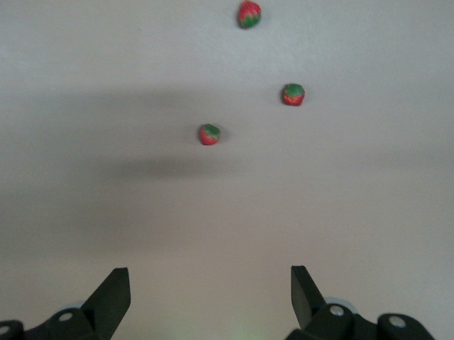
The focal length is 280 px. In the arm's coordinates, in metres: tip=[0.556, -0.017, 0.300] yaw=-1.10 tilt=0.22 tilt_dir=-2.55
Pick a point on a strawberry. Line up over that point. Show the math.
Strawberry: at (208, 132)
Where the gripper would land: (215, 146)
Offset right in the picture ~ -0.009 m
Offset up in the picture ~ 0.027 m
Picture right, in the arm's axes = (cos(yaw), sin(yaw)) = (cos(-1.10), sin(-1.10)) = (0.454, -0.891)
Picture up, in the arm's axes = (-sin(yaw), cos(yaw)) = (0.891, 0.454)
Move = offset right * picture right + offset up * picture up = -0.009 * (0.454, -0.891) + 0.027 * (0.891, 0.454) = (0.020, 0.020) m
New position = tip + move = (0.556, -0.017) + (0.020, 0.020) = (0.576, 0.003) m
Distance to move = sqrt(0.020**2 + 0.020**2) = 0.028 m
Lined up before the move (within 0.02 m)? 0.028 >= 0.02, so no
